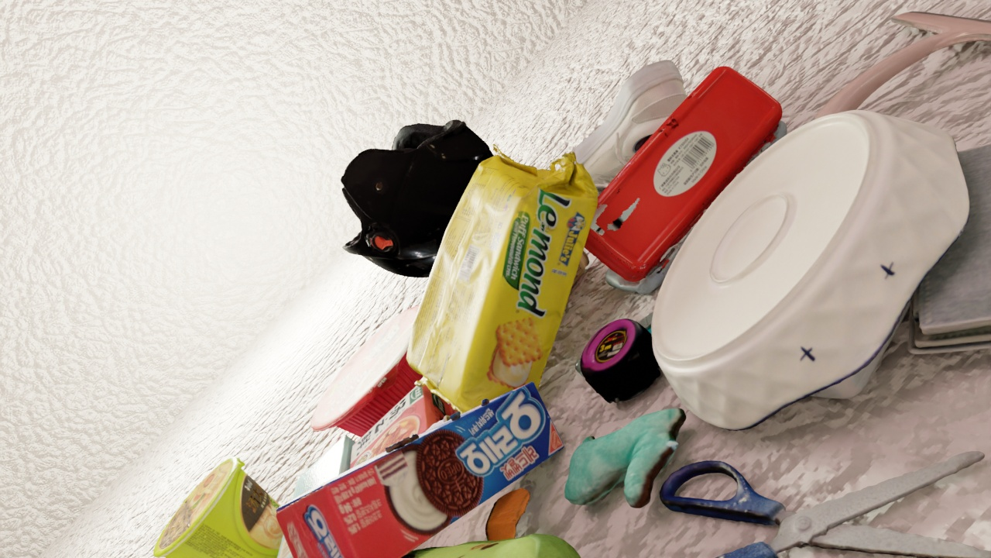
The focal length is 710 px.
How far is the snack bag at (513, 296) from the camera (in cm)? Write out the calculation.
Edges: (554, 161), (470, 410)
Real span ≈ 23.1 cm
Span in pixels = √((554 − 470)² + (410 − 161)²) = 263 px
Depth = focal length × real span ÷ span in pixels = 710 × 23.1 ÷ 263 = 62.4 cm
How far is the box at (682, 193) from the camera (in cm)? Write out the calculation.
Edges: (758, 85), (606, 277)
Real span ≈ 21.8 cm
Span in pixels = √((758 − 606)² + (277 − 85)²) = 245 px
Depth = focal length × real span ÷ span in pixels = 710 × 21.8 ÷ 245 = 63.2 cm
